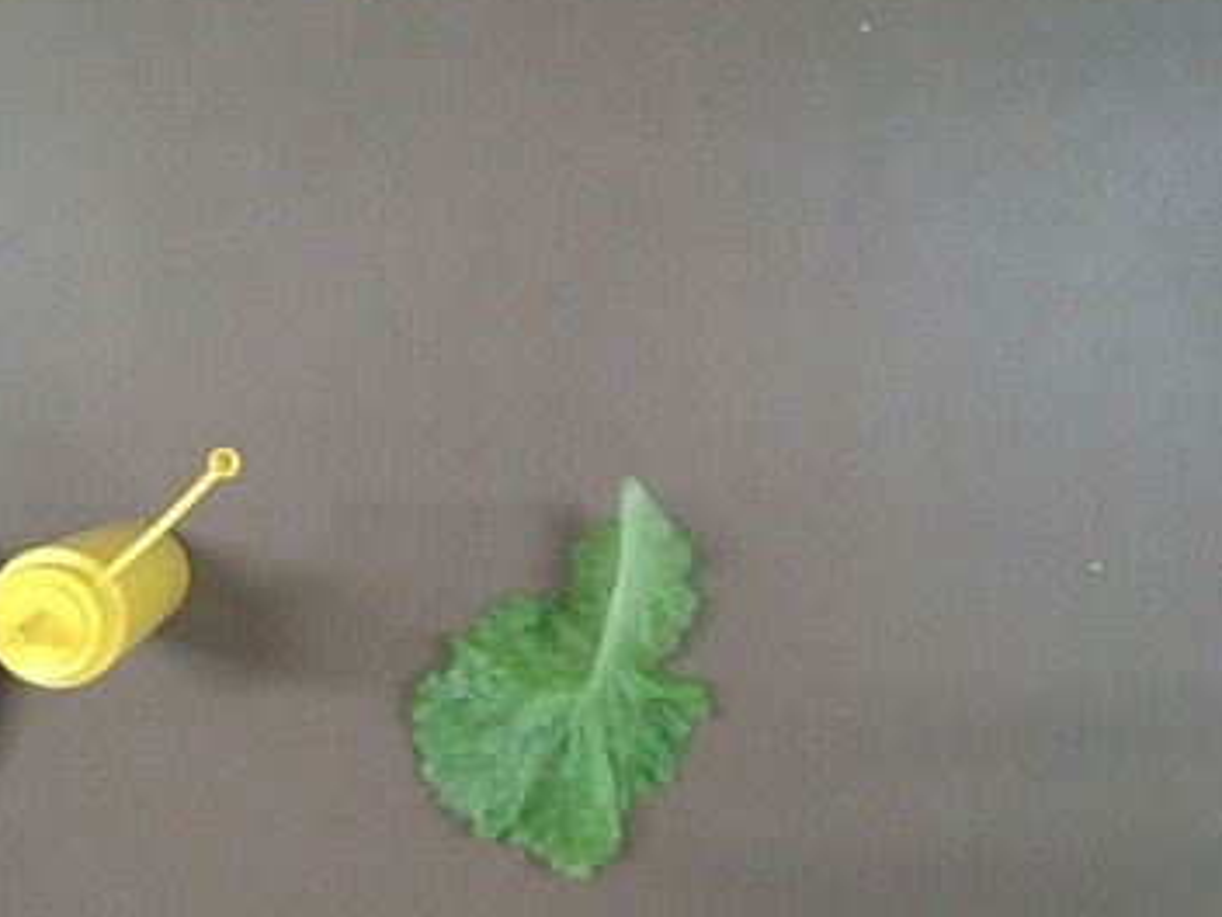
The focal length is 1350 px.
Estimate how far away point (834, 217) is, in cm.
56.4
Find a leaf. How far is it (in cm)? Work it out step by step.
Pixel: (571, 703)
Opposite edges: (460, 822), (696, 586)
Size in the image = sqrt((696 - 460)^2 + (822 - 586)^2) = 334 px
Physical size ≈ 14.3 cm
Distance from the camera = focal length * physical size / size in the image = 1350 * 14.3 / 334 = 57.8 cm
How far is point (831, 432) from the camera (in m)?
0.575
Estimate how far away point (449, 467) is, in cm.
57.8
